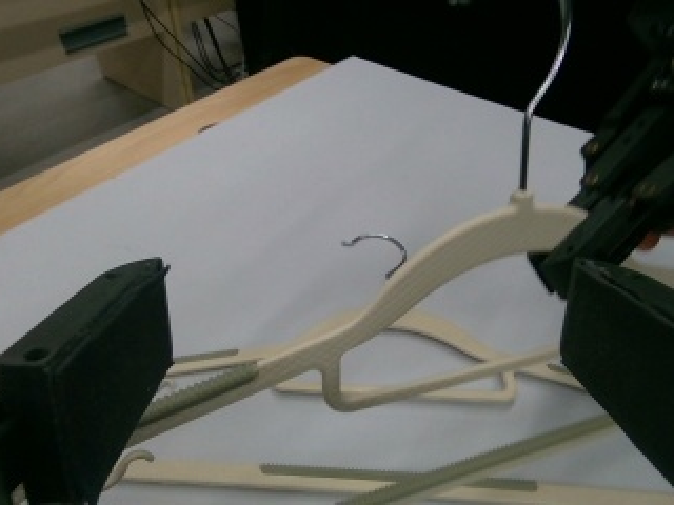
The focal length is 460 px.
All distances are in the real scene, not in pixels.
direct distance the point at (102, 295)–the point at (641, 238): 18.7 cm
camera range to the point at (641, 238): 17.9 cm
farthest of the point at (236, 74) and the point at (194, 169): The point at (236, 74)
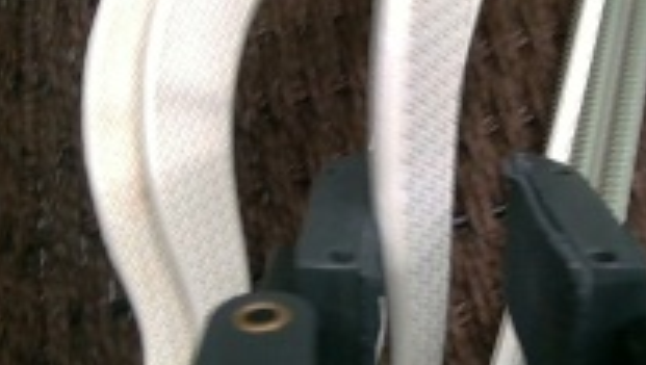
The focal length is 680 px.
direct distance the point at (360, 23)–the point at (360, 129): 3.7 cm
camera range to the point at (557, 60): 20.6 cm
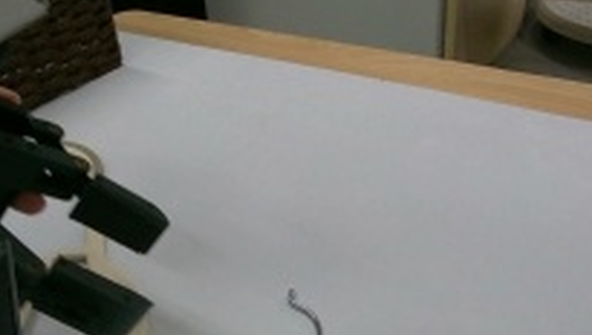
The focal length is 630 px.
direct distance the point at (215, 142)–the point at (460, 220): 18.0 cm
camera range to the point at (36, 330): 30.0 cm
